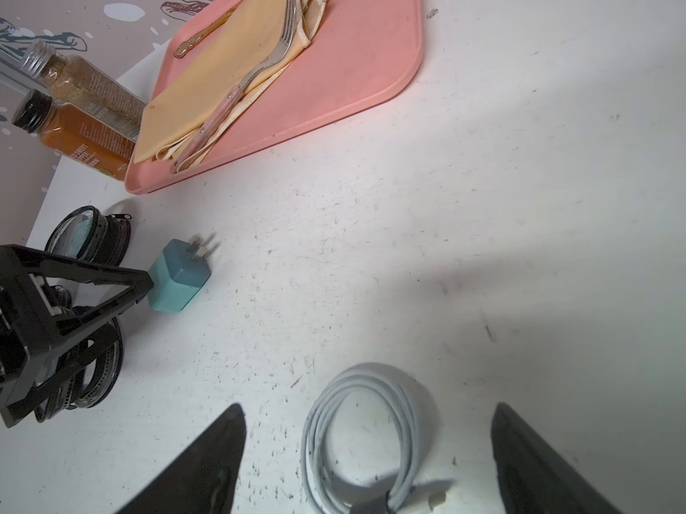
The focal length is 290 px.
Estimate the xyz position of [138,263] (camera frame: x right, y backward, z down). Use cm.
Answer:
(-22.2, -33.8, 0.7)

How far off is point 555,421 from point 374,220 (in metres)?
0.138

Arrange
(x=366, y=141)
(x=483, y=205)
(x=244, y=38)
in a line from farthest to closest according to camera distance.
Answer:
(x=244, y=38) → (x=366, y=141) → (x=483, y=205)

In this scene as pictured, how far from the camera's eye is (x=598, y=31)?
0.153 metres

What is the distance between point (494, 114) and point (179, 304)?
0.920ft

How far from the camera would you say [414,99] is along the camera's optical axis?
0.206 m

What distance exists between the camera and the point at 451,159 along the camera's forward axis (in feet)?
0.584

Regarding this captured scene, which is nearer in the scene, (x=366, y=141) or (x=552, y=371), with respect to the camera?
(x=552, y=371)

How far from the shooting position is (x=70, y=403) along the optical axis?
0.941 ft

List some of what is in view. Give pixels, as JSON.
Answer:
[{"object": "coiled white cable", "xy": [360, 440]}]

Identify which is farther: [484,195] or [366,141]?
[366,141]

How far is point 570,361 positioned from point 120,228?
43.9 centimetres

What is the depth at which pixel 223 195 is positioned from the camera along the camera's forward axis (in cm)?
29.4

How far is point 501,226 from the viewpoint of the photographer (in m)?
0.151

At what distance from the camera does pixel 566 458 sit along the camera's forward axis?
11.3cm

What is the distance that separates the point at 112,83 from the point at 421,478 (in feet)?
1.798

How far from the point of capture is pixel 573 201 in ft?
0.448

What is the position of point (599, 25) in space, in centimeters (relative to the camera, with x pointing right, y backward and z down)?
(14.9, -15.3, -12.6)
